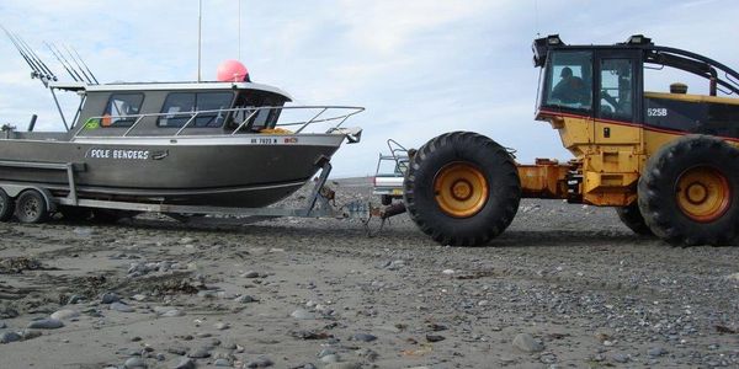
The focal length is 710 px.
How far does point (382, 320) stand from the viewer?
17.2ft

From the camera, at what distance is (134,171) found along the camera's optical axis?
11258 mm

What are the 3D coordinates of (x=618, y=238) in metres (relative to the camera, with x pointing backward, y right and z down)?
(-10.88, 3.81, 0.82)

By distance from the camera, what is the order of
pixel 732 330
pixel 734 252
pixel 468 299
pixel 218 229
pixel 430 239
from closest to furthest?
pixel 732 330, pixel 468 299, pixel 734 252, pixel 430 239, pixel 218 229

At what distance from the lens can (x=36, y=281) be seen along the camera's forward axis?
6.66 meters

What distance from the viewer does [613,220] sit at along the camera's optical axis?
1459 centimetres

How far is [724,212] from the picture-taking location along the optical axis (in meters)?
9.12

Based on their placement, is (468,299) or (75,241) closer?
(468,299)

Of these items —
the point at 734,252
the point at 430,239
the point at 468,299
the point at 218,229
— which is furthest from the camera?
the point at 218,229

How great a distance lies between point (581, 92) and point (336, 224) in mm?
5711

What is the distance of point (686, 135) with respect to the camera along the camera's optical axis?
935cm

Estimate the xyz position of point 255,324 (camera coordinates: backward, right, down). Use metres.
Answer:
(-5.10, -0.82, 1.00)

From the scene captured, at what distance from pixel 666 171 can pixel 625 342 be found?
4.93m

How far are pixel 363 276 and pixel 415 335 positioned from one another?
238 cm

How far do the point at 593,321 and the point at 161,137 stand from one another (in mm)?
7807

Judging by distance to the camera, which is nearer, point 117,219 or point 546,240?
point 546,240

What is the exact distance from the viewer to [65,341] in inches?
177

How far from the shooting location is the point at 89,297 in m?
5.92

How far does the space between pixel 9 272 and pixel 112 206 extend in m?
4.68

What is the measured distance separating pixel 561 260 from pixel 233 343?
5020 mm

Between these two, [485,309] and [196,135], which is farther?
[196,135]

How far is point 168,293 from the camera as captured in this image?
614cm

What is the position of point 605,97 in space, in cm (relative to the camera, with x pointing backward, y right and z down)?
(-970, 321, -118)
